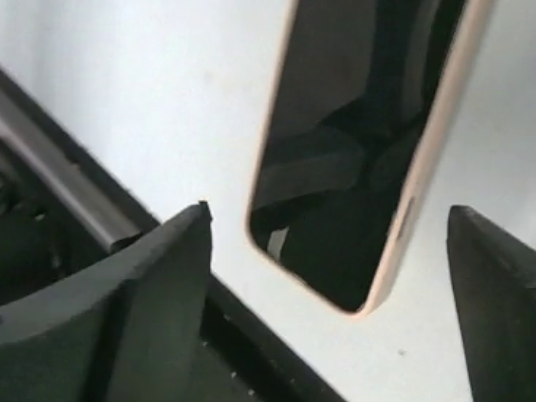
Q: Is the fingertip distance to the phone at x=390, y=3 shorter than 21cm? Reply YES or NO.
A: YES.
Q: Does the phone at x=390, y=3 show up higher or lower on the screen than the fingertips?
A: Higher.
